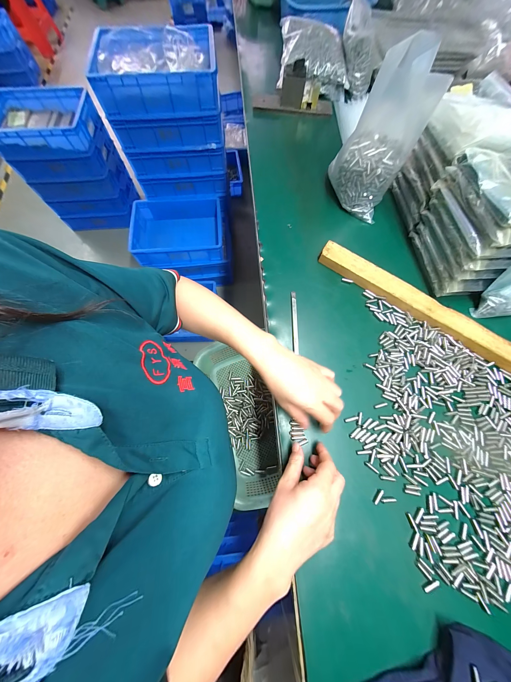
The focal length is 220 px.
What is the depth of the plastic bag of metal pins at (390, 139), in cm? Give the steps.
Edges: (439, 36), (342, 207)
Physical size ~ 36.2 cm
Apparent size = sqrt((439 - 342)**2 + (207 - 36)**2) = 197 px
Distance from the camera = focal length * physical size / apparent size = 220 * 36.2 / 197 = 40.4 cm
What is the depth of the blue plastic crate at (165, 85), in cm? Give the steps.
Edges: (86, 73), (217, 73)
Physical size ~ 45.9 cm
Apparent size = 217 - 86 = 131 px
Distance from the camera = focal length * physical size / apparent size = 220 * 45.9 / 131 = 77.1 cm
